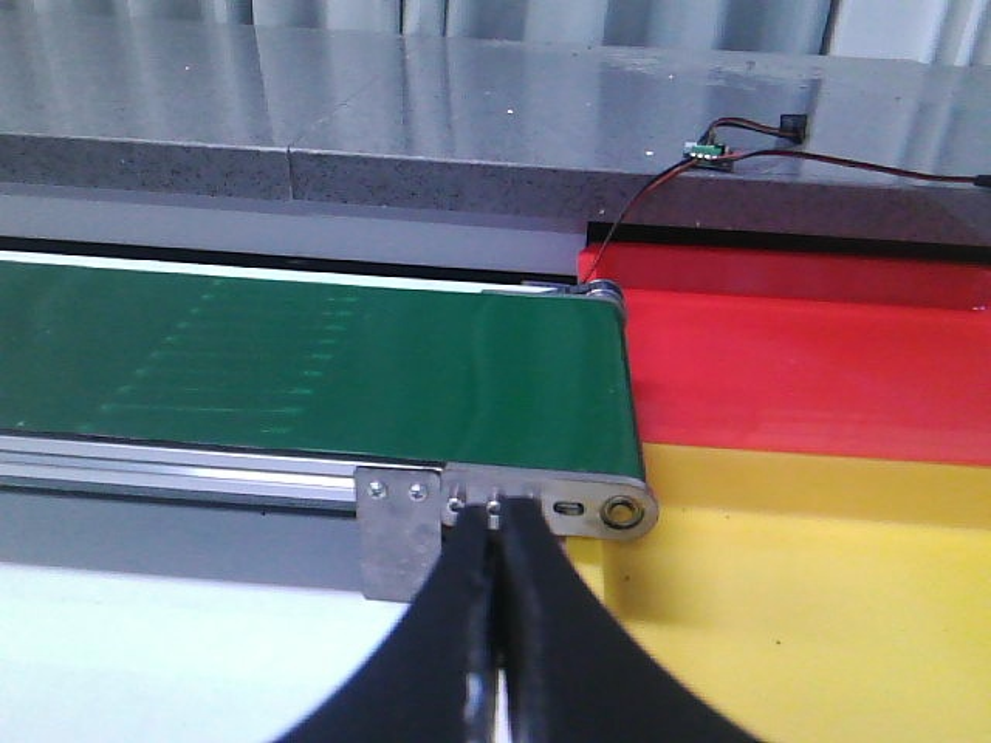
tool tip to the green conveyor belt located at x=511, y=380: 23.0 centimetres
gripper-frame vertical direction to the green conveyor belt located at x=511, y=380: down
